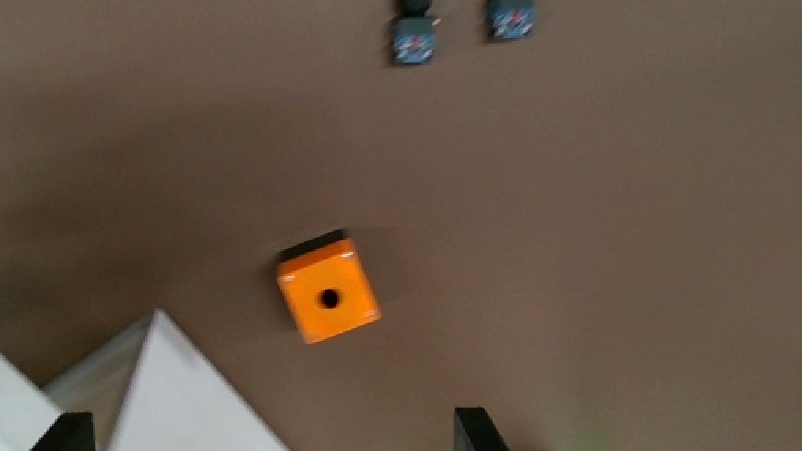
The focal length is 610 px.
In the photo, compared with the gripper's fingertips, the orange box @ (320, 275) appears higher.
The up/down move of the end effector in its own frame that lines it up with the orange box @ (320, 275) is 2.3 inches down.
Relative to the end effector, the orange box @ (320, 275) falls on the right.
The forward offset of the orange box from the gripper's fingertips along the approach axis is 15.8 inches.
